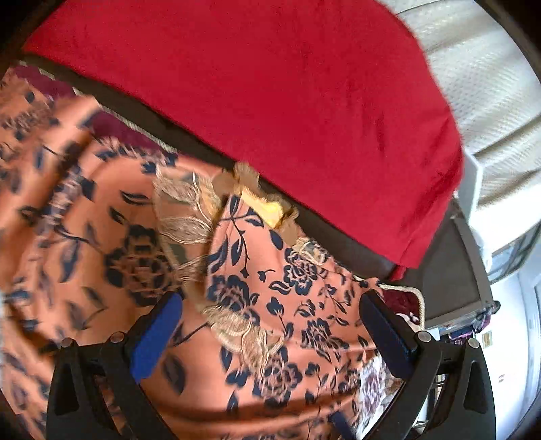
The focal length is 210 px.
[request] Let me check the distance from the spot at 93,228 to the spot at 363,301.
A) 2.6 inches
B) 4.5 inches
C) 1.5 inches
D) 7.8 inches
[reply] D
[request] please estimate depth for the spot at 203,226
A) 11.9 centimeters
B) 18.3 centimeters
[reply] B
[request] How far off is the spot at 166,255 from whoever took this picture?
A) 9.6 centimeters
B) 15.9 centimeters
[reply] B
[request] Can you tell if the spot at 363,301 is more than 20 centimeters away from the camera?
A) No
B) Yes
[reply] A
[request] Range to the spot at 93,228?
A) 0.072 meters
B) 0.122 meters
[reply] B
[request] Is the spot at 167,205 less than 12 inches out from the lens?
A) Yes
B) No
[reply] A
